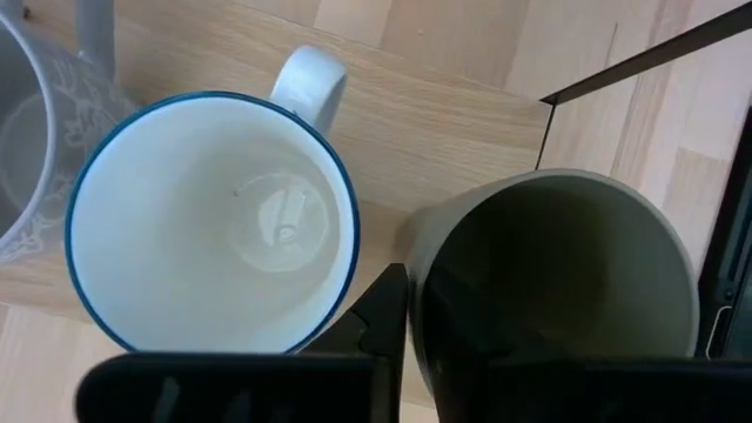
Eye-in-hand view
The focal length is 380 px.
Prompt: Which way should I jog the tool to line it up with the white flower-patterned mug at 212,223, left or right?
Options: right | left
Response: left

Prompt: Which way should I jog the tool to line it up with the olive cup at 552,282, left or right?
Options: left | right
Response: right

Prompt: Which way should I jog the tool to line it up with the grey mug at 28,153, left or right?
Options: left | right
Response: left

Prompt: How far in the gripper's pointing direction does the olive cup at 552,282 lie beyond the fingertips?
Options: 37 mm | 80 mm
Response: 37 mm

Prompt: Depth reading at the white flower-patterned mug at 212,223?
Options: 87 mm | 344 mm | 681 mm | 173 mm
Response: 173 mm

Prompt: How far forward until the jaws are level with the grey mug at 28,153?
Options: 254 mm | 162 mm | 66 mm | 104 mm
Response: 104 mm

